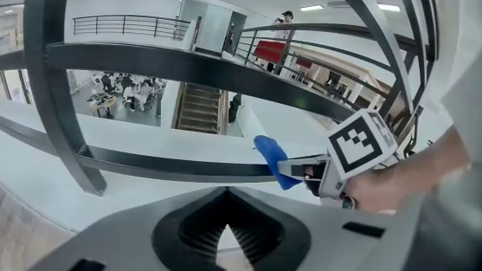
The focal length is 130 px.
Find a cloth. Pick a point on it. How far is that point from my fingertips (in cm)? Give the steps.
Where the fingertips would meet: at (234, 180), depth ≈ 11.0 cm
Cloth: at (271, 158), depth ≈ 27.3 cm
Forward = object depth - fingertip depth = 27.3 - 11.0 = 16.3 cm
Right of the fingertips ≈ 9.2 cm
Down from the fingertips ≈ 2.9 cm
Straight-line distance = sqrt(forward^2 + right^2 + down^2) = sqrt(16.3^2 + 9.2^2 + 2.9^2) = 18.9 cm
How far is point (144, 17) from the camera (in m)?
4.184
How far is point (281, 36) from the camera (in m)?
2.635
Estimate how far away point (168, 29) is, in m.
4.767
